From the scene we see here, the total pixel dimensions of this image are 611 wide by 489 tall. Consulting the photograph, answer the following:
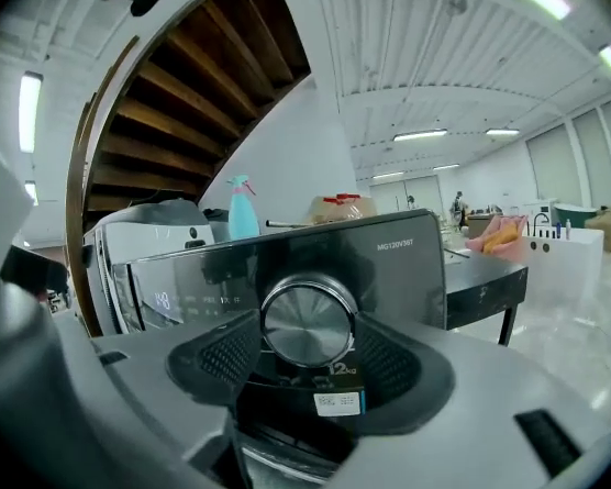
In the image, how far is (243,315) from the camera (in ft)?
0.276

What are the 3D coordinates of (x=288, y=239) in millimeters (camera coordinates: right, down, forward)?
(-11, -4, 109)

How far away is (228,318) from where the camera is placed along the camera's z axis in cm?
7.6

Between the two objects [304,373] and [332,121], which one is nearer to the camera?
[304,373]

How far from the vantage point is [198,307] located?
12.4 cm

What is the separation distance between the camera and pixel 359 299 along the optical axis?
4.27 inches

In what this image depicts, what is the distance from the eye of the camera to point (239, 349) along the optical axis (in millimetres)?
75

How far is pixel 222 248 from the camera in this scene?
4.60 inches

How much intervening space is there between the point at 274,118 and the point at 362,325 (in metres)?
2.048

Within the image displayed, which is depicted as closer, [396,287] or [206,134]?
[396,287]

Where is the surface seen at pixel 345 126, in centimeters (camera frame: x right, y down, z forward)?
(80.0, -235.5, 277.0)

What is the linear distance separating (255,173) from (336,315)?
6.066 ft

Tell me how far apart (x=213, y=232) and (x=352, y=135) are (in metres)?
3.530

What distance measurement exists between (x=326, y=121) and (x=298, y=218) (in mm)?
1123

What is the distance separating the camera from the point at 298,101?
144.8 centimetres

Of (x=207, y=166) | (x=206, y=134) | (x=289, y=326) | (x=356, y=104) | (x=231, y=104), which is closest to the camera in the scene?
(x=289, y=326)

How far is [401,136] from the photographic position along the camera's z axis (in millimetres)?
2705

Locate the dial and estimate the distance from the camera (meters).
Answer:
(309, 322), 0.095 meters
